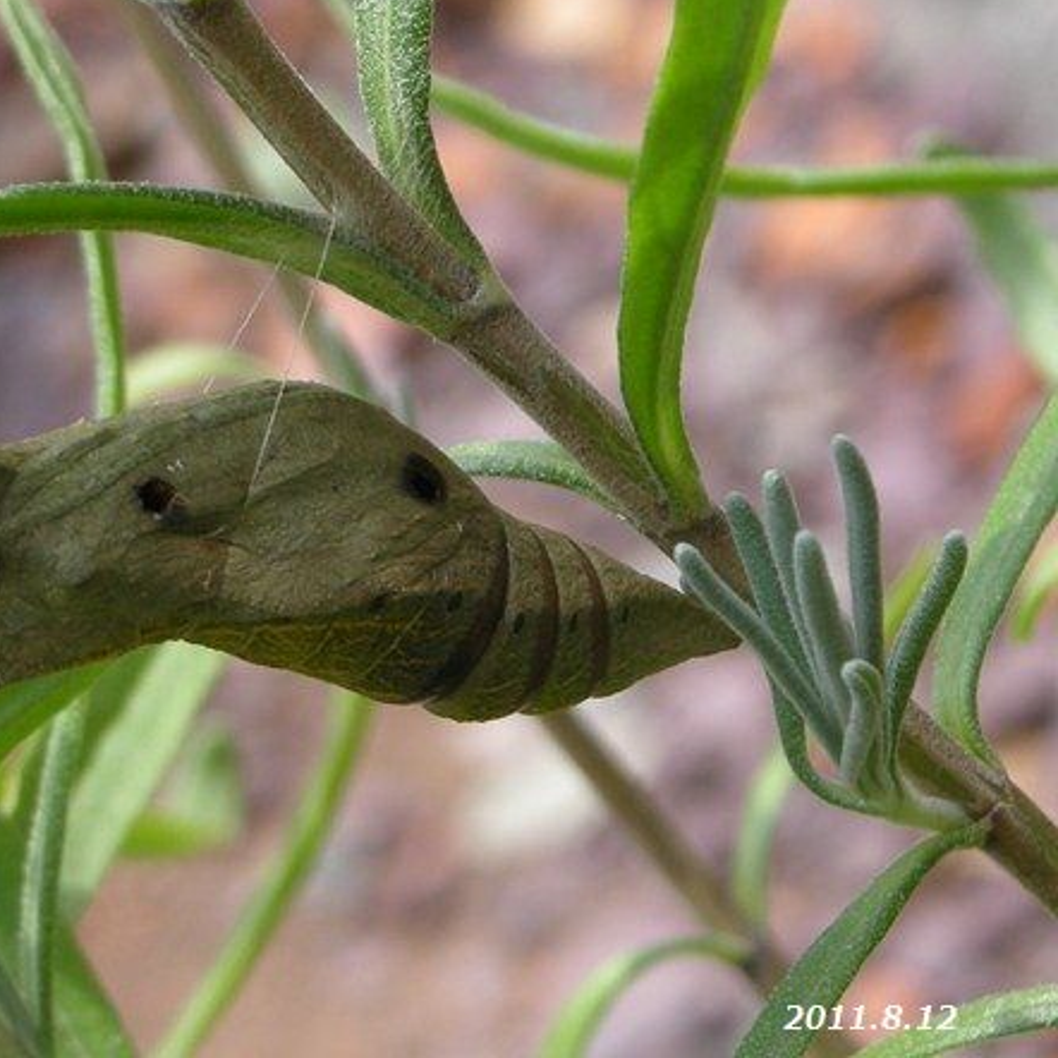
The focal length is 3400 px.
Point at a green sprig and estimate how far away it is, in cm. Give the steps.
Position in the image: (829, 637)
Edge pixels: (771, 475), (896, 819)
Span in pixels = √((896 − 771)² + (819 − 475)²) = 366 px
Real span ≈ 1.1 cm
Distance from the camera = focal length × real span / span in pixels = 3400 × 1.1 / 366 = 10.2 cm
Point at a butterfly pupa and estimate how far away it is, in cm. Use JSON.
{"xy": [269, 556], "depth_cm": 10.3}
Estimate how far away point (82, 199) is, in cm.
10.0
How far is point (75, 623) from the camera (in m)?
0.102
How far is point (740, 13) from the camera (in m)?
0.101
